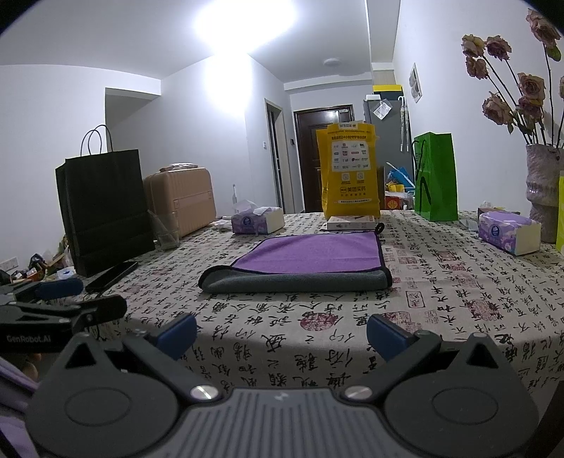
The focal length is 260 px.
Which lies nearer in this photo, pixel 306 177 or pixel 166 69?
pixel 166 69

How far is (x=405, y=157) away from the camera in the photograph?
2919 millimetres

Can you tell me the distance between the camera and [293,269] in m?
0.467

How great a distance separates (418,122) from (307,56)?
2173 millimetres

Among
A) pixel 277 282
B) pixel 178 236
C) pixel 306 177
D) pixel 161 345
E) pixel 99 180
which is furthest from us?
pixel 306 177

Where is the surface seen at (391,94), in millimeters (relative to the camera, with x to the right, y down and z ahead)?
(1412, -2090, 2767)

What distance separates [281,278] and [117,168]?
59.5cm

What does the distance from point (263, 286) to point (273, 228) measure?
1.339 ft

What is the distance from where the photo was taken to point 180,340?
0.371 feet

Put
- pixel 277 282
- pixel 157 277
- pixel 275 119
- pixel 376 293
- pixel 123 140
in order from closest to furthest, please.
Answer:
1. pixel 376 293
2. pixel 277 282
3. pixel 157 277
4. pixel 123 140
5. pixel 275 119

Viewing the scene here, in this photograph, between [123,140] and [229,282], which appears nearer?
[229,282]

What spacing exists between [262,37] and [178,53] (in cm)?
111.8

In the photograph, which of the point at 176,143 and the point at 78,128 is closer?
the point at 78,128

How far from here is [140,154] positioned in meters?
3.479

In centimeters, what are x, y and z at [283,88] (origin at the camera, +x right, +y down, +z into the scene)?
(0.1, -320.6, 436.4)

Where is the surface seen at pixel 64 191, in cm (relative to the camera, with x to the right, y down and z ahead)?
(-59.3, -16.9, 51.0)

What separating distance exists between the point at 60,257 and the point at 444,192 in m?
2.527

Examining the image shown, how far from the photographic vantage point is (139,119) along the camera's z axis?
130.56 inches

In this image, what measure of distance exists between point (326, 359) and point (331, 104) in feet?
17.168

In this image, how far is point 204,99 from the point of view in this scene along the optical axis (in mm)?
2990

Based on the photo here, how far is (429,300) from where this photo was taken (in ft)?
0.993

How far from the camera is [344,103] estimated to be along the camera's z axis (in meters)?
4.351

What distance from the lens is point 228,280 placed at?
1.353 feet
